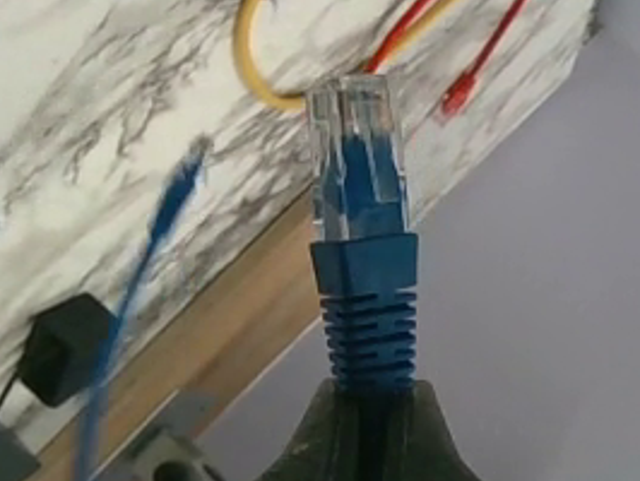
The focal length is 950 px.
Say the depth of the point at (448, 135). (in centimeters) 77.3 cm or so.
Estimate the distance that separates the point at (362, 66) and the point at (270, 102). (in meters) I'd say 0.085 m.
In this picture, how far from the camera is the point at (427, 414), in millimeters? About 119 mm from the camera.
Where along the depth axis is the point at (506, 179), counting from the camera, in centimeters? The point at (506, 179) sits about 91.3 cm away.
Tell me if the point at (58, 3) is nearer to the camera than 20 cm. No
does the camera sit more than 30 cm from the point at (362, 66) Yes
